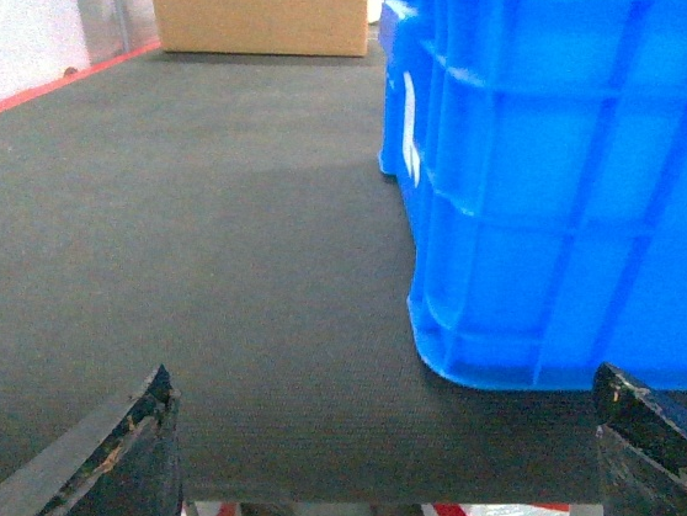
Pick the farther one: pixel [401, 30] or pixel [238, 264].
pixel [238, 264]
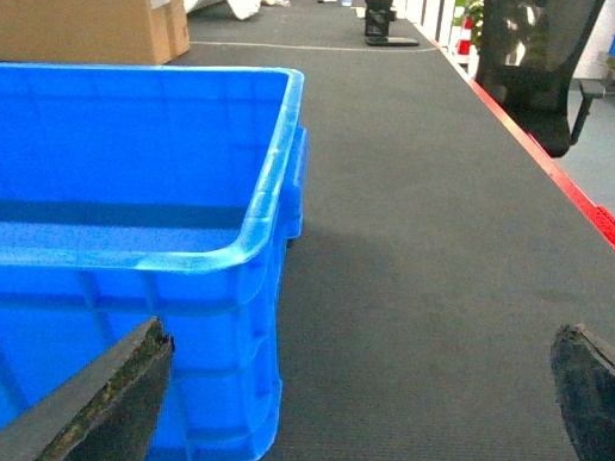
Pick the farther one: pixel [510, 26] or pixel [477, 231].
pixel [510, 26]
